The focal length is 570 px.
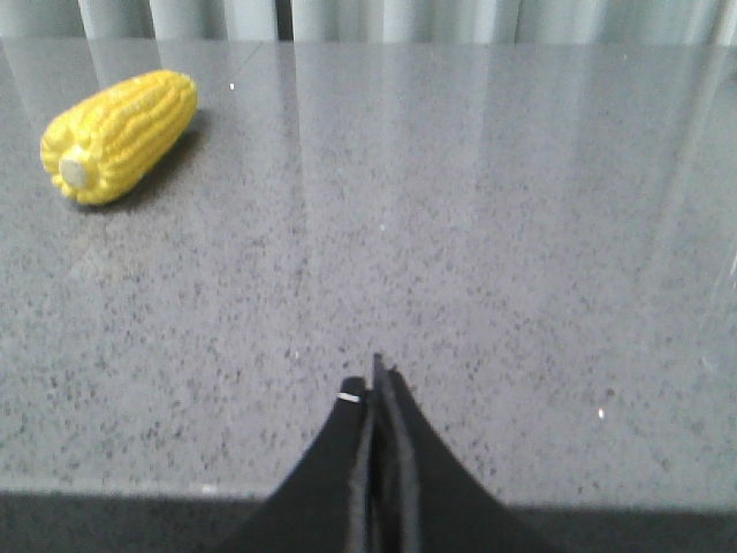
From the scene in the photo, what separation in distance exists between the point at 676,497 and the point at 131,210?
287 mm

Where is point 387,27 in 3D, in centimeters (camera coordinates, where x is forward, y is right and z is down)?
(70.6, 2.8, -29.2)

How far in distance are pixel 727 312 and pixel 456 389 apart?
0.429ft

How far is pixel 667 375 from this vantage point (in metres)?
0.212

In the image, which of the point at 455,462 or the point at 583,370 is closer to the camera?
the point at 455,462

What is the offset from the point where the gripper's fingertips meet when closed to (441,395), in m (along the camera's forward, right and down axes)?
(0.086, 0.024, 0.015)

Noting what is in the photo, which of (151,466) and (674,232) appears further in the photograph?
(674,232)

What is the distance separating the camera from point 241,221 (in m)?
0.310

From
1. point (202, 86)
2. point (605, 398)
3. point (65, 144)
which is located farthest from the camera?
point (202, 86)

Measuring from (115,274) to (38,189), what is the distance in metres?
0.121

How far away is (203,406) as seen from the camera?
0.197 m

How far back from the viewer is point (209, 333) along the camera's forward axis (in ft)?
0.754

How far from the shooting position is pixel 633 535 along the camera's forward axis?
0.555 feet

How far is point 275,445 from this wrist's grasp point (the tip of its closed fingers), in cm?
7.9

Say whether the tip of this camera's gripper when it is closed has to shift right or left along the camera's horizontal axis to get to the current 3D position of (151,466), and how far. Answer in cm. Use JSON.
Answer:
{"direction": "left", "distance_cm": 6.9}

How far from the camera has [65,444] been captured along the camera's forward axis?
0.183 m

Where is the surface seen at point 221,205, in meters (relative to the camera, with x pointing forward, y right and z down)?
(0.327, -0.082, -0.033)

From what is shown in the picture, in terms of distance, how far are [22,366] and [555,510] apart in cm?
19.2

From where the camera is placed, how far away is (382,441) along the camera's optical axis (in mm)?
88

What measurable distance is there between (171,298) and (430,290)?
0.376ft

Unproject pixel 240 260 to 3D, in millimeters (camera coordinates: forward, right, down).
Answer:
(276, -61, -1)

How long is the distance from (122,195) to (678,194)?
1.077 feet

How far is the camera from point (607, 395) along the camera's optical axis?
20.2cm

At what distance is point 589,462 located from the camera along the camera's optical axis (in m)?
0.179

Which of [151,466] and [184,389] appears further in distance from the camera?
[184,389]

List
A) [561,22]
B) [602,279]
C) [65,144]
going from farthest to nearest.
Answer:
1. [561,22]
2. [65,144]
3. [602,279]

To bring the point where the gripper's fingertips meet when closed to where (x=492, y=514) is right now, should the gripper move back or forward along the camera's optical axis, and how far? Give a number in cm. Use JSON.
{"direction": "back", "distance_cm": 4.9}
